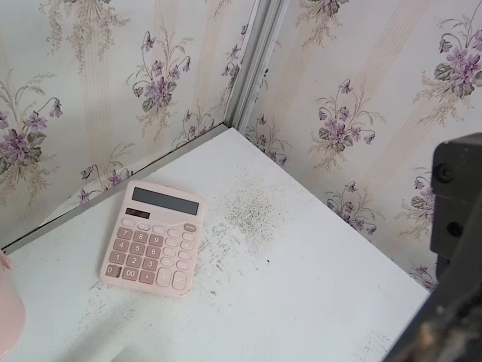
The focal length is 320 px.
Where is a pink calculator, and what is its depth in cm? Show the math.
Position in the image: (149, 260)
Edges: (143, 290), (164, 185)
Apparent size = √((164 − 143)² + (290 − 185)²) = 107 px
Physical size ≈ 14.7 cm
Depth = focal length × physical size / apparent size = 320 × 14.7 / 107 = 44.0 cm
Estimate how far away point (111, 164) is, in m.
0.512
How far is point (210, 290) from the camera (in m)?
0.457
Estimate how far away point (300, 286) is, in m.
0.507
